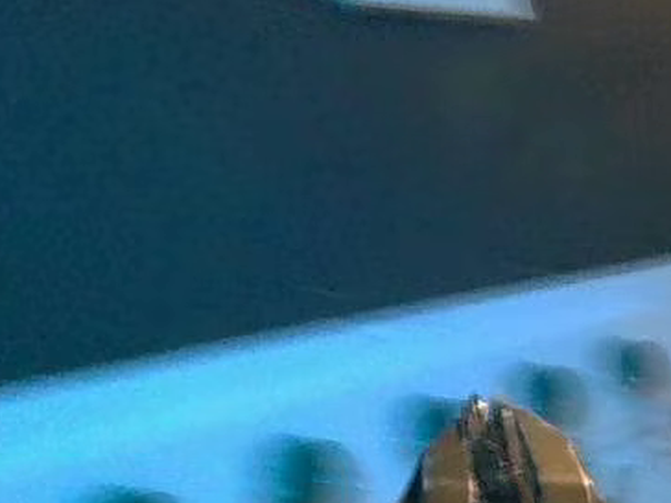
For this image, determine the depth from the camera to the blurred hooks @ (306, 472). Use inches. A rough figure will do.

8 inches

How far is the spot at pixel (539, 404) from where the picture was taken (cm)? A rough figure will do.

25 centimetres

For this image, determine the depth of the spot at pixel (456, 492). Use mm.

86 millimetres

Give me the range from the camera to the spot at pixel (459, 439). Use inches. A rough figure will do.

4 inches

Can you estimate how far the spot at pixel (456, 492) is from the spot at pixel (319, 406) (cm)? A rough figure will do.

13 centimetres

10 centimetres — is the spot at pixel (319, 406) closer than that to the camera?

no

